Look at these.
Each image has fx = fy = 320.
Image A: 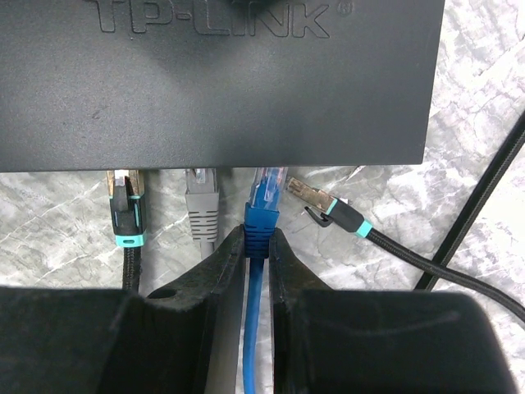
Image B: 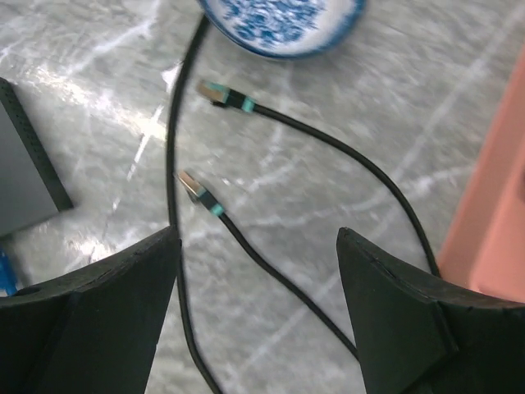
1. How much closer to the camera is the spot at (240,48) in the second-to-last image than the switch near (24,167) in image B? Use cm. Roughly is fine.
10
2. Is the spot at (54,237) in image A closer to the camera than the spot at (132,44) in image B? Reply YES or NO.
YES
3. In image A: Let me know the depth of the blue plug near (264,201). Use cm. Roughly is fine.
13
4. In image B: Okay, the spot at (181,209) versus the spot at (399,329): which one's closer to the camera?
spot at (399,329)
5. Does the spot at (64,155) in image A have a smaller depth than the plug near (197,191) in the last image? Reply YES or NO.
YES
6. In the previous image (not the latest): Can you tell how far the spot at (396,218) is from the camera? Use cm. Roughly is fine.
16
